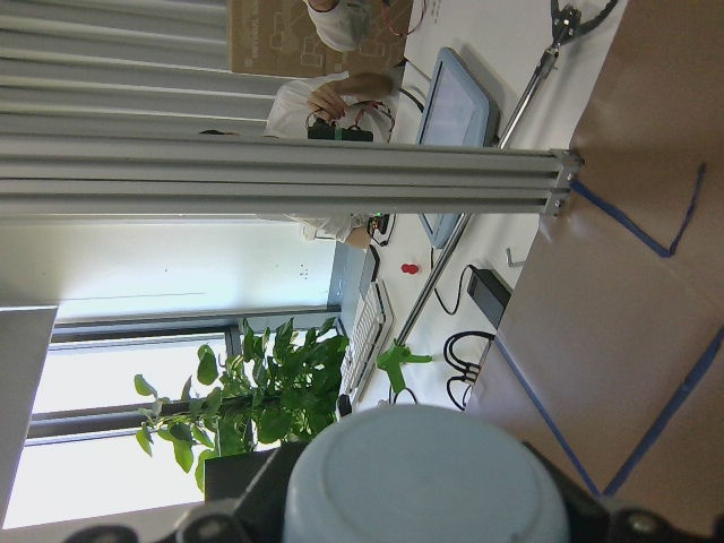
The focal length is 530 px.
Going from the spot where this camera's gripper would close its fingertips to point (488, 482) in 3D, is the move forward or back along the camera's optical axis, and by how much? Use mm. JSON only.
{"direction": "back", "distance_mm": 47}

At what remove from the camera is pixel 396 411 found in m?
0.134

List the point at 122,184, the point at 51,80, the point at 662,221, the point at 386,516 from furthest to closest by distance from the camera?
the point at 51,80 > the point at 662,221 > the point at 122,184 > the point at 386,516

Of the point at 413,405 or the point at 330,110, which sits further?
the point at 330,110

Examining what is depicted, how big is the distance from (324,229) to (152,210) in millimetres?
1309

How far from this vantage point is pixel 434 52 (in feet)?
3.317

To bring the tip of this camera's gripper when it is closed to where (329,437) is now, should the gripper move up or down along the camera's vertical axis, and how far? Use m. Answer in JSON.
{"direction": "up", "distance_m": 0.018}

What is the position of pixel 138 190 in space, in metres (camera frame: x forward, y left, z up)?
(0.426, 0.183, 0.066)

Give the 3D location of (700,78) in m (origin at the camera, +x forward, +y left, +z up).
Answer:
(0.415, -0.267, 0.153)

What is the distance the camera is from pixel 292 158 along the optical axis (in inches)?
17.74

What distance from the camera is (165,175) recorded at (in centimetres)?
42.4

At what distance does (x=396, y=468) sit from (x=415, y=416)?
0.060ft

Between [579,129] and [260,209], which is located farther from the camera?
[579,129]

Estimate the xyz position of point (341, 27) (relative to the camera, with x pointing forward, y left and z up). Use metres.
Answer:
(1.469, 0.065, 0.681)

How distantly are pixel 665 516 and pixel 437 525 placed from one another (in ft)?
1.536

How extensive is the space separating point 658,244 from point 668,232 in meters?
0.013

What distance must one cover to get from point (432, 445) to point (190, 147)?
36.7 cm

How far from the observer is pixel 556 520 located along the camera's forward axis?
106mm

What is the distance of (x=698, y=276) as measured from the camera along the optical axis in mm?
425

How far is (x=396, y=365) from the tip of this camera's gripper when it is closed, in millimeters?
898

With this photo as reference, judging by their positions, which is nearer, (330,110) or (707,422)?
(707,422)

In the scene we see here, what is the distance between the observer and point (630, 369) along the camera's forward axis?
494 millimetres

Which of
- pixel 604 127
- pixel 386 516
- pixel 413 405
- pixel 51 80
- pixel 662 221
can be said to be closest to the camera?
pixel 386 516

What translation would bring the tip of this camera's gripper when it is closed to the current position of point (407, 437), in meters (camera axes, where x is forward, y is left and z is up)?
(-0.035, 0.001, 0.018)

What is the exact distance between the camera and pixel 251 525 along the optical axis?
0.352 feet

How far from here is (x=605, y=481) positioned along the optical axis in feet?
1.735

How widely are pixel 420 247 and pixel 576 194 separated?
56.1cm
